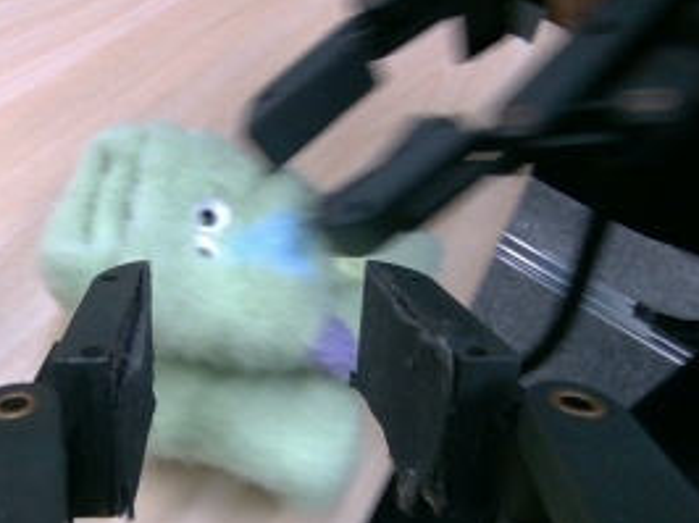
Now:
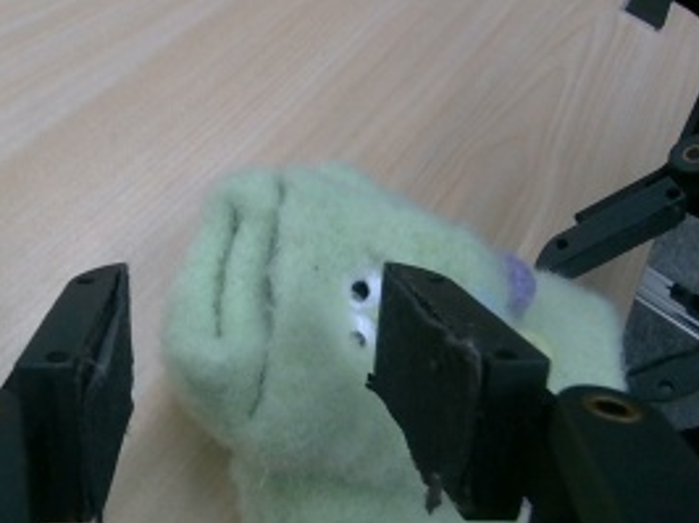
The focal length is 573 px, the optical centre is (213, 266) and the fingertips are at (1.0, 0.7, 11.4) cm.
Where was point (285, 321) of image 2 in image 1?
[138, 232]
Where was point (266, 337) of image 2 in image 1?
[120, 240]
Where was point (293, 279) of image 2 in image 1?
[147, 201]
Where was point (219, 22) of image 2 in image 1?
[132, 39]
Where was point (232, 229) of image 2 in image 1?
[103, 170]
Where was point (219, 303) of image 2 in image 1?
[88, 224]
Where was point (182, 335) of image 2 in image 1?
[52, 241]
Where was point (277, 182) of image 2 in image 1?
[141, 133]
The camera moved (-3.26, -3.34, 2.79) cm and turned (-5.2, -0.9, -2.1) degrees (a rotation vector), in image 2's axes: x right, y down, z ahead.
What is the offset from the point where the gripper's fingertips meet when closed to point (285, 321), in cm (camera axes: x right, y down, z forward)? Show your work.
Same point in image 1: (138, 232)
Lens distortion: small
With the camera's turn undone = (138, 232) rotated by (5.2, 0.9, 2.1) degrees = (149, 177)
Parallax in y = 177 - 321 = -144 px
Pixels from centre = 177 - 266 = -89 px
Depth = (focal length * move down - pixels from centre * move ahead) / parallax = (573 * (-3.34) - (-89) * 2.79) / (-144) = (-1913.82 - (-248.31)) / (-144) = -1665.51 / (-144) = 11.6 cm
Right of the camera = (x - centre x) * depth / focal length = (285 - 213) * 11.6 / 573 = 1.5 cm
Down from the camera = (y - centre y) * depth / focal length = (321 - 266) * 11.6 / 573 = 1.1 cm
From the fingertips = (right, down, depth) - fingertips = (1.5, 1.1, 11.6) - (1.0, 0.7, 11.4) = (0.5, 0.4, 0.2) cm
Between the fingers? yes
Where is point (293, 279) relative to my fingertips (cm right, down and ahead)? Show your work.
Same point in image 1: (147, 201)
Lens distortion: small
With the camera's turn undone = (147, 201) rotated by (5.2, 0.9, 2.1) degrees = (159, 146)
Parallax in x = 159 - 293 = -134 px
Pixels from centre = 159 - 213 = -54 px
Depth = (focal length * move right - pixels from centre * move ahead) / parallax = (573 * (-3.26) - (-54) * 2.79) / (-134) = (-1867.98 - (-150.66)) / (-134) = -1717.32 / (-134) = 12.8 cm
Right of the camera = (x - centre x) * depth / focal length = (293 - 213) * 12.8 / 573 = 1.8 cm
Down from the camera = (y - centre y) * depth / focal length = (279 - 266) * 12.8 / 573 = 0.3 cm
From the fingertips = (right, down, depth) - fingertips = (1.8, 0.3, 12.8) - (1.0, 0.7, 11.4) = (0.8, -0.4, 1.4) cm
Between the fingers? no
